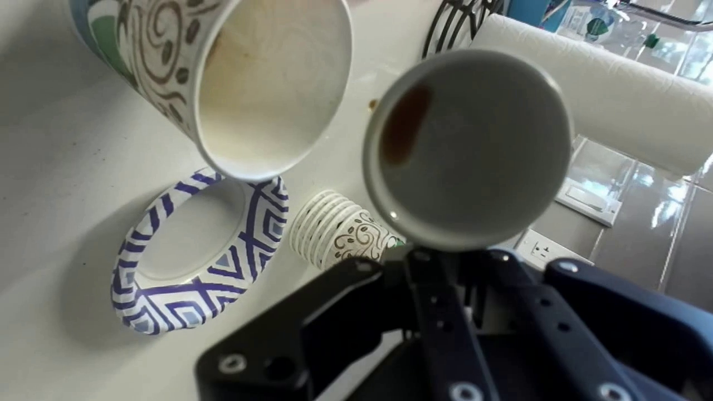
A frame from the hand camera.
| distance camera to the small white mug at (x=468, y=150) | 14.8 cm. |
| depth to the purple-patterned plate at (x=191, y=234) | 32.7 cm. |
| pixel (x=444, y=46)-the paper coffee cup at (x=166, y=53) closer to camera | The paper coffee cup at (x=166, y=53). |
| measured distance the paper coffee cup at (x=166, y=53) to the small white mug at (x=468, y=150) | 11.0 cm. |
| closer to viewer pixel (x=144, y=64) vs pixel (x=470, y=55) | Pixel (x=470, y=55). |
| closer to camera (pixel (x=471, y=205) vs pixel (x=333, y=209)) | Pixel (x=471, y=205). |
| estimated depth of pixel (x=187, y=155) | 28.8 cm. |
